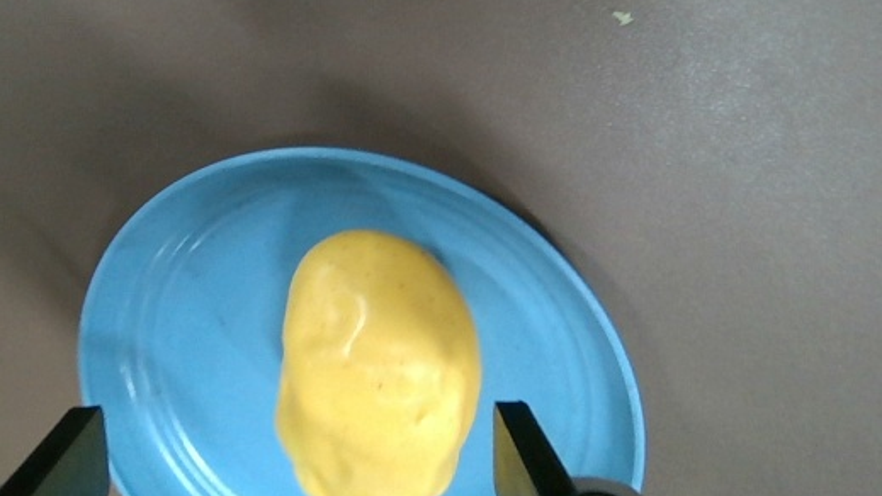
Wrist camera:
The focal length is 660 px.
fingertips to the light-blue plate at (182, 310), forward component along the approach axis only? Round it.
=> 8 centimetres
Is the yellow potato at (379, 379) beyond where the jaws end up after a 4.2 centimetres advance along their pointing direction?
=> no
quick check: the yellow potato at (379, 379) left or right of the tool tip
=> right
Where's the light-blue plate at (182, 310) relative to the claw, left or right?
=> left
